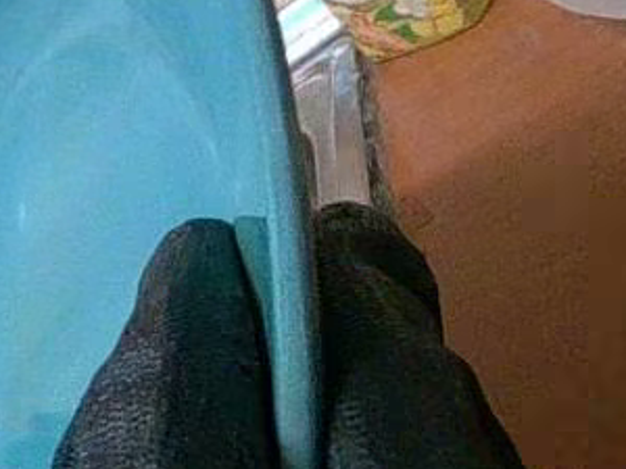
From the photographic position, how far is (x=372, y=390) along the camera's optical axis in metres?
0.067

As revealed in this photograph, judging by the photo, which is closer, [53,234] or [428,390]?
[428,390]

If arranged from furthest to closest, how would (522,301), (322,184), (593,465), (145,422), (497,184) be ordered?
(322,184)
(497,184)
(522,301)
(593,465)
(145,422)

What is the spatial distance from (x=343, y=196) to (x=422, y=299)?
31.0cm

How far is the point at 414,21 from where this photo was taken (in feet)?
1.461

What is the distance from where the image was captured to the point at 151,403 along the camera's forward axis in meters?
0.063

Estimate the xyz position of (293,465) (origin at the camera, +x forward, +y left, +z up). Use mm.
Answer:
(66, 2, -17)

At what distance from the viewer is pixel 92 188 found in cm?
15.9

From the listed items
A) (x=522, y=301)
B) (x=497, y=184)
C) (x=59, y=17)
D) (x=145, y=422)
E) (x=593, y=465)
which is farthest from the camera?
(x=497, y=184)

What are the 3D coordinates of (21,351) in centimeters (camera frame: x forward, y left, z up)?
(18.9, 6.7, -2.7)

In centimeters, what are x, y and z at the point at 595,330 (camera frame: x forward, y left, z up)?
(25.2, -7.7, -2.6)

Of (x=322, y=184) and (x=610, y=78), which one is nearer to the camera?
(x=610, y=78)

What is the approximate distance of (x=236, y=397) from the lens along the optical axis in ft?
0.218

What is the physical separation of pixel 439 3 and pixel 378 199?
4.82 inches

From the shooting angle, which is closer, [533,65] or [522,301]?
[522,301]

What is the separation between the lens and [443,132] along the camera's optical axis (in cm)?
38.7

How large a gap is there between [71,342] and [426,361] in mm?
115

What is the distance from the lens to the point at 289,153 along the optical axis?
0.070 m

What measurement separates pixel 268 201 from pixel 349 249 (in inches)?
0.67

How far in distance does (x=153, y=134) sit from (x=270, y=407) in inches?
3.17

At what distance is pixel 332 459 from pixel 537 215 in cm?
25.2

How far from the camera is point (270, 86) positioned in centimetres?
7.1

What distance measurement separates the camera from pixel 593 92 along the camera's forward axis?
334 millimetres
